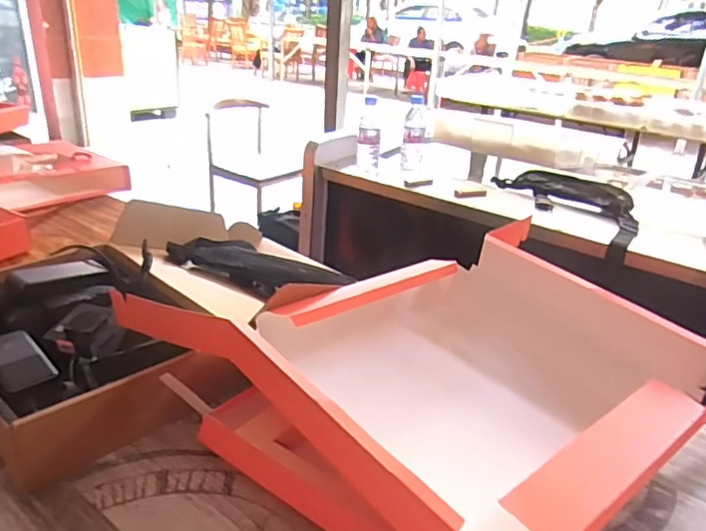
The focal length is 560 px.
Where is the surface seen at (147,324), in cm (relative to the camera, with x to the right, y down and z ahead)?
(-24.9, 7.2, 67.9)

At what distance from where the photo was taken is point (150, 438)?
636 mm

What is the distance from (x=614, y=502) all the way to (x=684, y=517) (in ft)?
0.543

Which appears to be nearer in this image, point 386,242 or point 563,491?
point 563,491

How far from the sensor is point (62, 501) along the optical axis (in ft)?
1.807

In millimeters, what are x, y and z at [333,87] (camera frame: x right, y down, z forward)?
(-90, -822, 2597)

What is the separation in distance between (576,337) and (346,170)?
0.841 meters

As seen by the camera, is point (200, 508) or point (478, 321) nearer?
point (200, 508)

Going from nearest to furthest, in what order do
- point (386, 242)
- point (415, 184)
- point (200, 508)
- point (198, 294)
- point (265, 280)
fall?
point (200, 508), point (198, 294), point (265, 280), point (415, 184), point (386, 242)

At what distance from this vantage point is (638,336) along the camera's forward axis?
68.8cm

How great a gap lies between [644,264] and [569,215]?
0.205m

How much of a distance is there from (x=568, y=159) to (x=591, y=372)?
3.308 ft

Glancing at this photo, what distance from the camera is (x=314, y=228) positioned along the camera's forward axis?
150.7 centimetres

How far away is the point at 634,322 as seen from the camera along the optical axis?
0.692 meters

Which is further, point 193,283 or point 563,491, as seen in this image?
point 193,283

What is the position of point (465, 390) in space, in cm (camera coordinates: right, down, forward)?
(15.0, 16.8, 75.3)

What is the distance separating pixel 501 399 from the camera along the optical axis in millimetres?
736

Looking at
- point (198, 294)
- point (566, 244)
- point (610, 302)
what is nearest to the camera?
point (610, 302)

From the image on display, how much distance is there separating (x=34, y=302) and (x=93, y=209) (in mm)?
646

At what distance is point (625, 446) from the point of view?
54.1cm

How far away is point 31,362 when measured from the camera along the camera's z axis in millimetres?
659

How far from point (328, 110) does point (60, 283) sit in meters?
2.101

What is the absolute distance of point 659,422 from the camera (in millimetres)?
569
